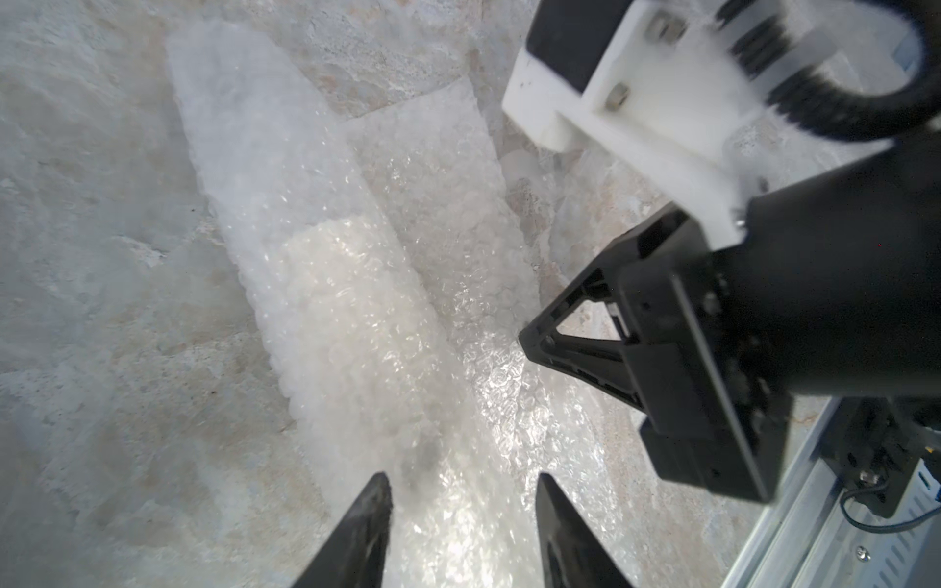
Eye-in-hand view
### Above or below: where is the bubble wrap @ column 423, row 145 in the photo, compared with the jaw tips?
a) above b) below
a)

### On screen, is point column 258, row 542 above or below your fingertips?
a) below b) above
a)

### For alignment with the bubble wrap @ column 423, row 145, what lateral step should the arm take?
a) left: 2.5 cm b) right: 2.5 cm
a)

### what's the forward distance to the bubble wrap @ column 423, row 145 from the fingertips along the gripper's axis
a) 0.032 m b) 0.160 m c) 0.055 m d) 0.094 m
b)

